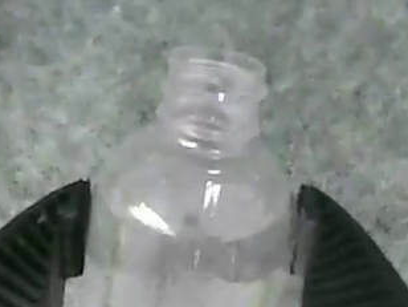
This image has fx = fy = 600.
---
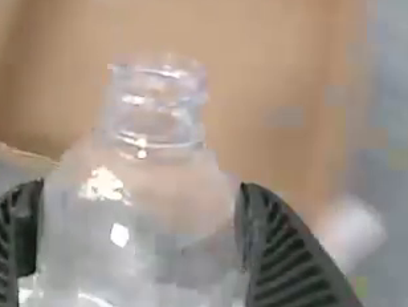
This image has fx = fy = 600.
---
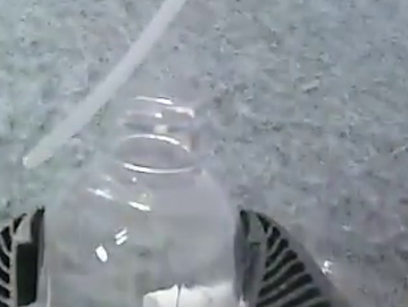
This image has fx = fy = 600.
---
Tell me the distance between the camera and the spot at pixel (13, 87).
About 12.0 in.

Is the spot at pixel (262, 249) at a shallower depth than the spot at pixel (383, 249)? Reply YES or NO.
YES.

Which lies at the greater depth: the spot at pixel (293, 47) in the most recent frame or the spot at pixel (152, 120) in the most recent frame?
The spot at pixel (293, 47) in the most recent frame.

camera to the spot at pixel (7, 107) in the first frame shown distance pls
About 5.1 in.

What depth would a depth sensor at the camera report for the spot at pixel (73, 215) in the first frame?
About 4.5 in.

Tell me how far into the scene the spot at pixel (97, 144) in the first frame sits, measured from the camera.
About 5.3 in.

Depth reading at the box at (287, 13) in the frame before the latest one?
About 12.9 in.

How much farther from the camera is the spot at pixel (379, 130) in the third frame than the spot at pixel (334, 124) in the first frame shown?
8.5 in.

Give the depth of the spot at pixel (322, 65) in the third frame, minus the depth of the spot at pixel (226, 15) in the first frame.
9.9 in.

